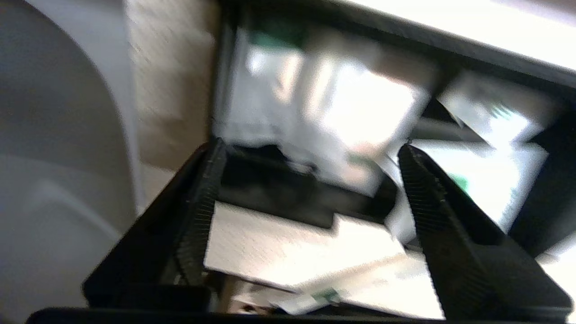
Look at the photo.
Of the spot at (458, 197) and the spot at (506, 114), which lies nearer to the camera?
The spot at (458, 197).
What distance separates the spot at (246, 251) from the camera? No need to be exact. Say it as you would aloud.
Two hundred eighty-five millimetres.
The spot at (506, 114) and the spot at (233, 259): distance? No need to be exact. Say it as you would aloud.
Two hundred forty-nine millimetres.
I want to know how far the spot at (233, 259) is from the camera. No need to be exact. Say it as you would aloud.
Two hundred ninety-five millimetres.
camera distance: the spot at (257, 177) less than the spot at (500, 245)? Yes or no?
No.
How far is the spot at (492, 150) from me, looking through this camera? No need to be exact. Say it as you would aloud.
One hundred sixty-two millimetres.
